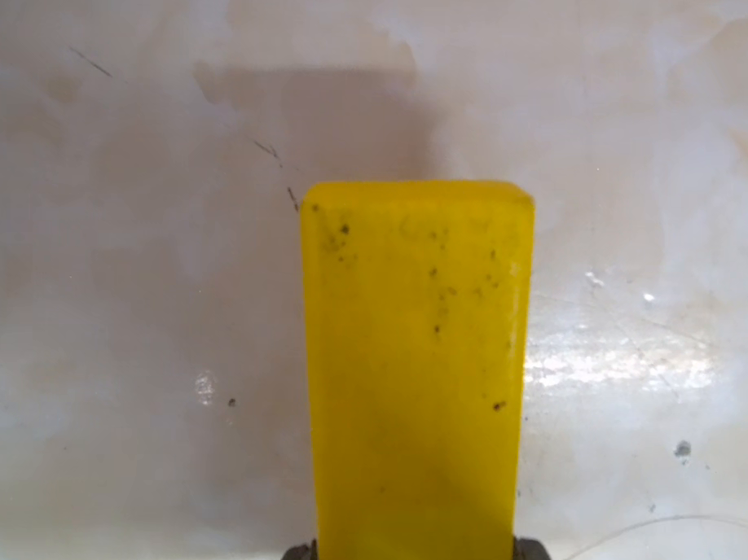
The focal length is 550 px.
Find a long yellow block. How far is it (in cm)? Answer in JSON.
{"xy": [416, 255], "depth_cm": 6.8}
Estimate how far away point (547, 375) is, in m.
0.108
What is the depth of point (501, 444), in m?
0.076
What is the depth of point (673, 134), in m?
0.098
